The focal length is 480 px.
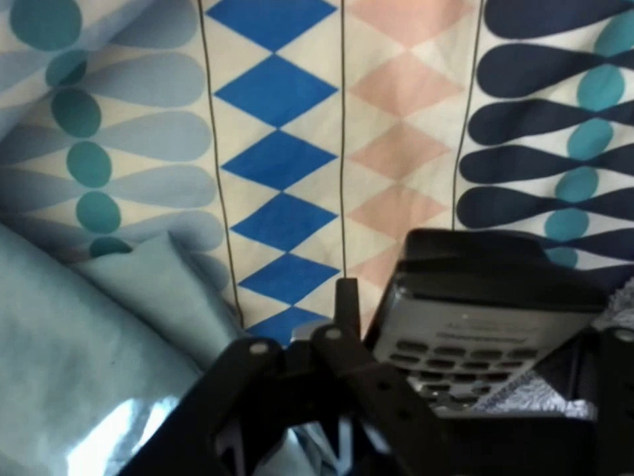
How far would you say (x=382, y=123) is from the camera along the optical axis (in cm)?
17.7

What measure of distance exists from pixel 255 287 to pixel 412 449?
5.41 inches

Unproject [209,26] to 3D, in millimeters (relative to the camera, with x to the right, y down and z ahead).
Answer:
(-35, -70, 164)

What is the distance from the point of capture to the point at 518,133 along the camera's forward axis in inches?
6.98

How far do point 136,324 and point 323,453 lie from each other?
0.416 feet

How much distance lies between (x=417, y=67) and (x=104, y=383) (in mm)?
164

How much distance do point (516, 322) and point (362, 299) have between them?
106 mm

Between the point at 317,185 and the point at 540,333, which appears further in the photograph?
the point at 317,185

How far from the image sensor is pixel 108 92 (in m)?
0.18

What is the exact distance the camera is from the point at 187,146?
18.1 cm

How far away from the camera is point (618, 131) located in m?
0.17

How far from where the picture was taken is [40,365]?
7.29 inches

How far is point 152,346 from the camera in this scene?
0.640 feet

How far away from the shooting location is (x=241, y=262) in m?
0.20

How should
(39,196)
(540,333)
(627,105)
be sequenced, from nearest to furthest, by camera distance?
(540,333) → (627,105) → (39,196)

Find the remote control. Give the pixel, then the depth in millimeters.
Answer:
(483,320), 112 millimeters

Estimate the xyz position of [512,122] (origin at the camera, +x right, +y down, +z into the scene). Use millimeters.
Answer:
(72, -43, 176)

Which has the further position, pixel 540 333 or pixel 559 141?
pixel 559 141
